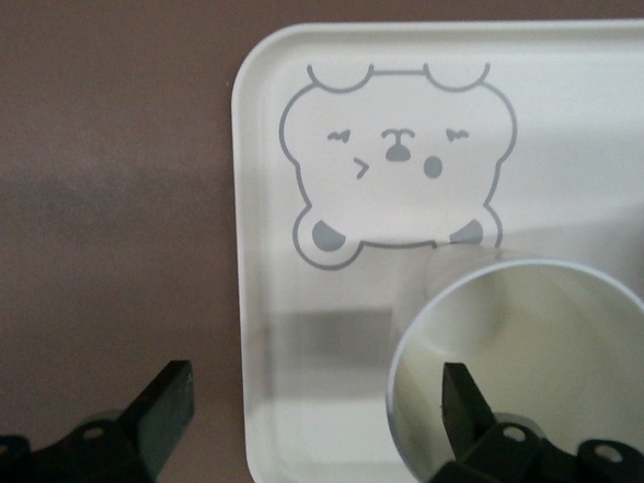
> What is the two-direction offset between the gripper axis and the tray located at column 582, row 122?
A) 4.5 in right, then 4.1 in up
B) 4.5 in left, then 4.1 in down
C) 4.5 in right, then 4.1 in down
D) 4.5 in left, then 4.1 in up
A
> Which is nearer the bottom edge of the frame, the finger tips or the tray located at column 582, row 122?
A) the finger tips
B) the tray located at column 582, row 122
A
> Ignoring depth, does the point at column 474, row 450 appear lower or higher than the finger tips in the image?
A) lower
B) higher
A
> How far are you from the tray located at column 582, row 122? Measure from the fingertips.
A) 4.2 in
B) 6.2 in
B
